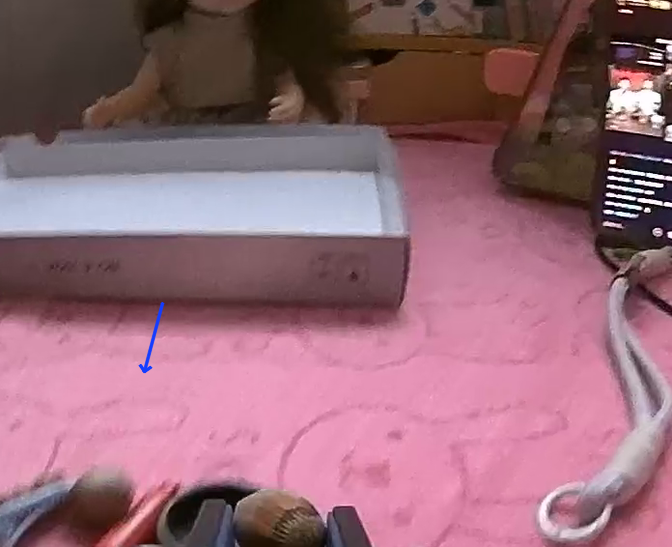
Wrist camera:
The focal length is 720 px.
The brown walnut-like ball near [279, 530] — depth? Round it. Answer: 0.13 metres
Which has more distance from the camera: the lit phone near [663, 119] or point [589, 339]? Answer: the lit phone near [663, 119]
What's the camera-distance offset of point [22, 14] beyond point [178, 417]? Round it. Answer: 0.38 metres
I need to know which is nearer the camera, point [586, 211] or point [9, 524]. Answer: point [9, 524]
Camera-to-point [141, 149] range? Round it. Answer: 0.53 metres
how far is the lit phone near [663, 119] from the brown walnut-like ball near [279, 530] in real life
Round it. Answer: 0.37 metres
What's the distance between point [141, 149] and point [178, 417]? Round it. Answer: 0.33 metres
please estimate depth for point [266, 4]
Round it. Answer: 0.57 metres
